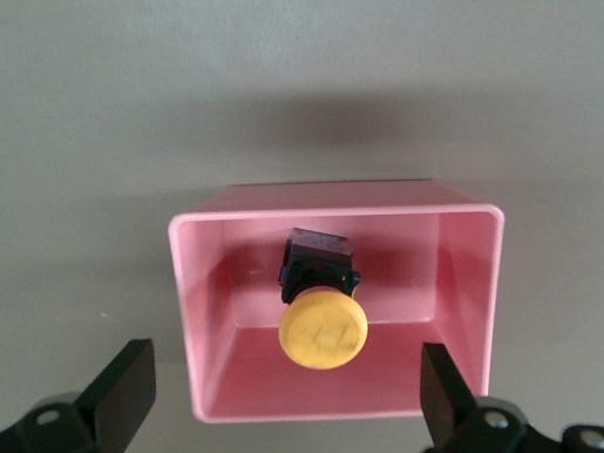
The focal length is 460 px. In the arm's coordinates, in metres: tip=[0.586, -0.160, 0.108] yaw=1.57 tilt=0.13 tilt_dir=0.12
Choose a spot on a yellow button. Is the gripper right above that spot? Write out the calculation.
Yellow button: pixel (325, 324)
Where the gripper would land: (294, 311)
Offset right in the image ≈ 0.013 m
Offset up in the image ≈ -0.005 m
Image right, in the arm's axes = (cos(yaw), sin(yaw)) = (cos(1.57), sin(1.57)) = (0.001, 1.000)
Image up, in the arm's axes = (-sin(yaw), cos(yaw)) = (-1.000, 0.001)
Move = offset right × image right + offset up × image up = 0.013 × (0.001, 1.000) + (-0.005) × (-1.000, 0.001) = (0.005, 0.013) m
Target = tip + move = (0.586, -0.160) + (0.005, 0.013) = (0.591, -0.147) m
Length of the move = √(0.005² + 0.013²) = 0.014 m
Lined up (within 0.02 m)? 0.014 < 0.02, so yes
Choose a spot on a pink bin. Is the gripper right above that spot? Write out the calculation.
Pink bin: pixel (427, 242)
Where the gripper would land: (294, 311)
Offset right in the image ≈ 0.077 m
Offset up in the image ≈ 0.000 m
Image right, in the arm's axes = (cos(yaw), sin(yaw)) = (cos(1.57), sin(1.57)) = (0.001, 1.000)
Image up, in the arm's axes = (-sin(yaw), cos(yaw)) = (-1.000, 0.001)
Move = offset right × image right + offset up × image up = 0.077 × (0.001, 1.000) + 0.000 × (-1.000, 0.001) = (0.000, 0.077) m
Target = tip + move = (0.586, -0.160) + (0.000, 0.077) = (0.586, -0.083) m
Length of the move = √(0.000² + 0.077²) = 0.077 m
Lined up (within 0.02 m)? 0.077 ≥ 0.02, so no
